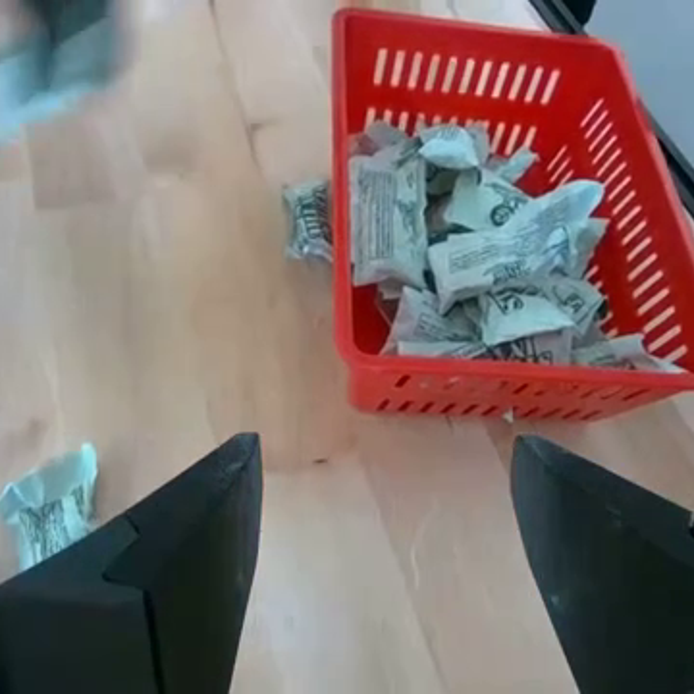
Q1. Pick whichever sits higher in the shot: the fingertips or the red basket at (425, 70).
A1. the red basket at (425, 70)

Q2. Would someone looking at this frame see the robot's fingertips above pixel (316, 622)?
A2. yes

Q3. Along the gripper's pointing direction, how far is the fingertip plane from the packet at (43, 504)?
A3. approx. 5.5 cm

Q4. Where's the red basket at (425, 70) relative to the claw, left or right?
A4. right

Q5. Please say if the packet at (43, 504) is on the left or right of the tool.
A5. left

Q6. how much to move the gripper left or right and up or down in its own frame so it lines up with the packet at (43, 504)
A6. 9.3 cm to the left and 4.6 cm down

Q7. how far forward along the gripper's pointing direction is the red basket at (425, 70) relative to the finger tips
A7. approx. 16.8 cm

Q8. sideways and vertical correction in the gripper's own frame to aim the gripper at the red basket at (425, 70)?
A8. 2.5 cm to the right and 7.6 cm up

